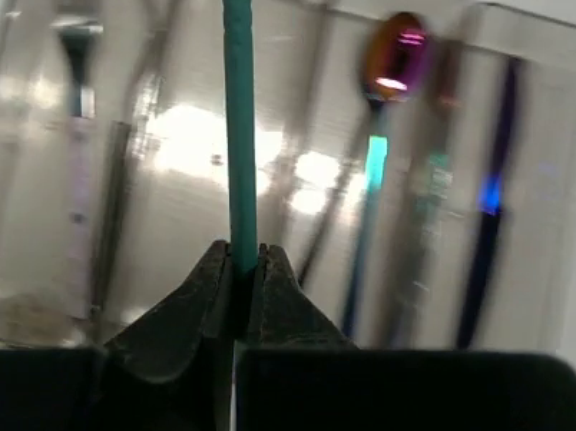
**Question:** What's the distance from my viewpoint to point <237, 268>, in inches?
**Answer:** 5.1 inches or so.

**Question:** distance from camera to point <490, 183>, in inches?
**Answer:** The camera is 14.6 inches from point <490, 183>.

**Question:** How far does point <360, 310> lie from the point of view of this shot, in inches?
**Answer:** About 14.0 inches.

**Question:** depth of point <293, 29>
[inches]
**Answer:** Point <293, 29> sits about 13.7 inches away.

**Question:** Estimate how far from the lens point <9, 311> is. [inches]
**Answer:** Looks like 12.7 inches.

